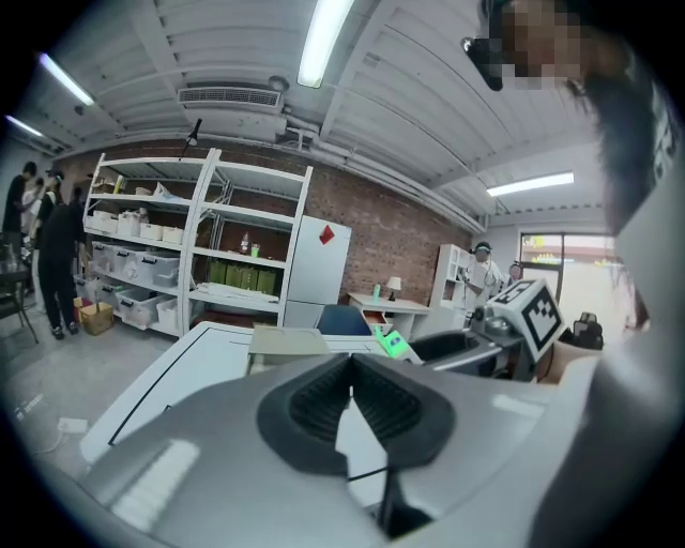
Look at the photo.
Can you measure the spot at (293, 232) to the spot at (242, 206) in m? Digits only. -> 1.0
Can you measure the spot at (317, 147) to the spot at (476, 150) in m? Digits only. -> 2.0
Can you measure the spot at (255, 322) to the spot at (206, 313) in m? Digits only. -> 0.7
Depth of the spot at (242, 206) from the viewer in m? Digits only. -> 1.8
depth from camera for the spot at (245, 302)
Report lengths in m. Digits only. -> 1.3
